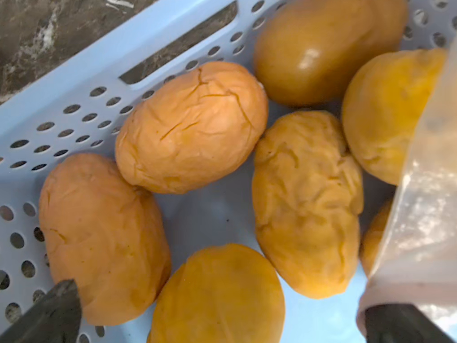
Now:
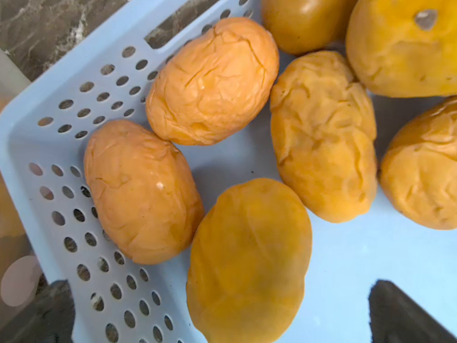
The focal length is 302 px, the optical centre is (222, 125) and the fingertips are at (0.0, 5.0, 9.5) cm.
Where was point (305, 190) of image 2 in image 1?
[283, 265]
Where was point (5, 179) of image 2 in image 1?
out of view
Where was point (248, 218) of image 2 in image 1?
[217, 300]
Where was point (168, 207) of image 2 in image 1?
[131, 269]
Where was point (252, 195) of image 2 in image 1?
[223, 271]
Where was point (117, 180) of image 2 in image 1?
[74, 235]
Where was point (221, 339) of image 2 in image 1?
out of view
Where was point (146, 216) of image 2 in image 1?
[104, 279]
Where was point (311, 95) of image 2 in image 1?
[300, 166]
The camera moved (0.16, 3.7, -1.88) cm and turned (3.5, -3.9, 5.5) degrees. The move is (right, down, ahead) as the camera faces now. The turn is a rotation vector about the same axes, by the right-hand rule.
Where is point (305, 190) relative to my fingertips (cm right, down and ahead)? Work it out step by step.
Same point in image 1: (283, 265)
Lens distortion: small
Without the rotation = (283, 265) rotated by (-3.5, 3.9, -5.5) degrees = (322, 283)
Disparity in y = 283 − 190 = 93 px
Pixels from centre = 283 − 125 = 158 px
Depth = (focal length × move down − pixels from centre × move ahead) ÷ disparity = (302 × 3.7 − 158 × (-1.88)) ÷ 93 = (1117.4 − (-297.04)) ÷ 93 = 1414.44 ÷ 93 = 15.2 cm
Right of the camera ≈ 4.2 cm
Down from the camera ≈ 3.1 cm
Offset = (right, down, depth) − fingertips = (4.2, 3.1, 15.2) − (0.0, 5.0, 9.5) = (4.2, -1.9, 5.7) cm
Is that point where the fingertips would close? no
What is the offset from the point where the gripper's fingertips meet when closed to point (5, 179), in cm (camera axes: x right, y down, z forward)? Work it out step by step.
Same point in image 1: out of view, so can't triangulate
Estimated depth ≈ 15.1 cm
Right of the camera = (x − centre x) × depth ÷ focal length = (5 − 222) × 15.1 ÷ 302 = -10.8 cm
Down from the camera = (y − centre y) × depth ÷ focal length = (179 − 125) × 15.1 ÷ 302 = 2.7 cm
Offset = (right, down, depth) − fingertips = (-10.8, 2.7, 15.1) − (0.0, 5.0, 9.5) = (-10.8, -2.3, 5.6) cm
Is that point where the fingertips would close? no
